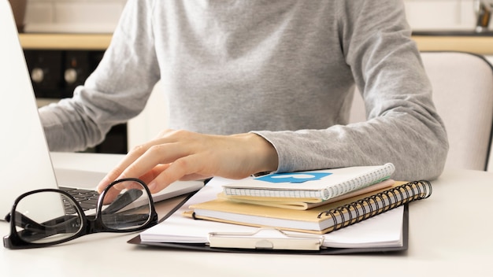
What's the z-distance of the laptop keyboard from the camera, in centimetres?
107.4 cm

What depth does the camera see the cream colored notebook near (316, 214) at, in centimetres?
91.4 cm

distance the cream colored notebook near (316, 214) and the stack of notebook near (311, 199)
I need it in centimetres.
2.0 cm

Could you estimate how far the stack of notebook near (311, 199) is from the camera, in centimetres?
92.9 cm

